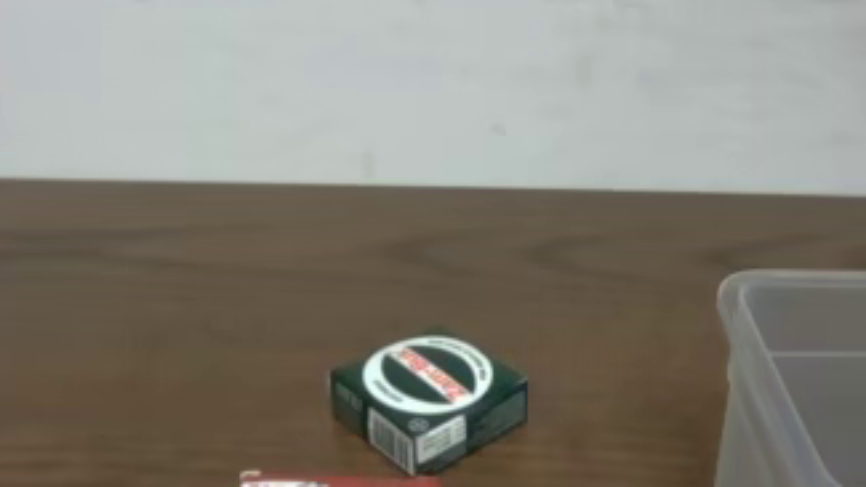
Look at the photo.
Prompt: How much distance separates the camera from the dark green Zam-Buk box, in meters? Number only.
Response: 0.363

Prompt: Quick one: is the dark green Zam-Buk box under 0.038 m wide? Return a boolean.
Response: false

